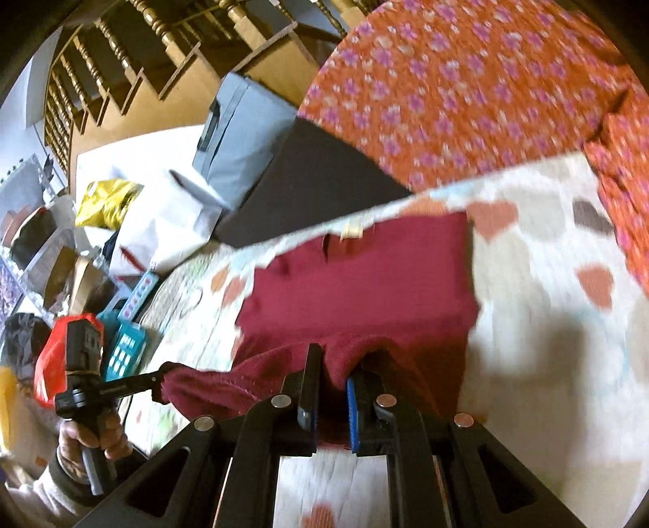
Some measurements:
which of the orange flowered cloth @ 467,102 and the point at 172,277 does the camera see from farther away The point at 172,277.
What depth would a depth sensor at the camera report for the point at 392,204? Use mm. 476 mm.
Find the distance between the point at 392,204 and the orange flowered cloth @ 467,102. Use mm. 260 mm.
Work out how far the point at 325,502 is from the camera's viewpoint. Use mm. 176 mm.
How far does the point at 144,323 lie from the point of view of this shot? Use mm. 659 mm.
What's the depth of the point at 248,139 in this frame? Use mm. 529 mm.
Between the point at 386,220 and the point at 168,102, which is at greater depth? The point at 168,102.
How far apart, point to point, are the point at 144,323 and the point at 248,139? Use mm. 644 mm.
